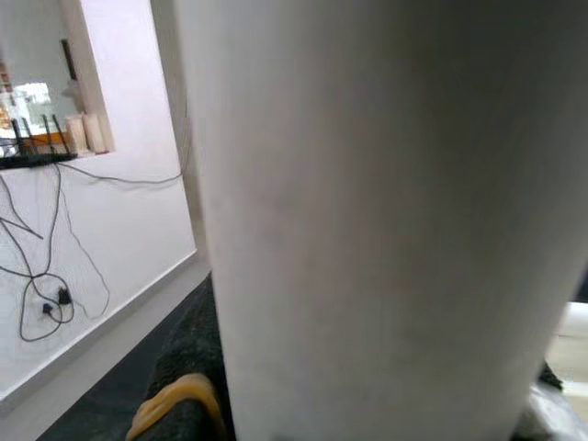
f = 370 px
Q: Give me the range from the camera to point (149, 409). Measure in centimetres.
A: ~6.3 centimeters
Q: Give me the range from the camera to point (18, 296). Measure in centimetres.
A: ~125.8 centimeters
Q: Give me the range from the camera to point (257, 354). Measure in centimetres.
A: ~6.0 centimeters
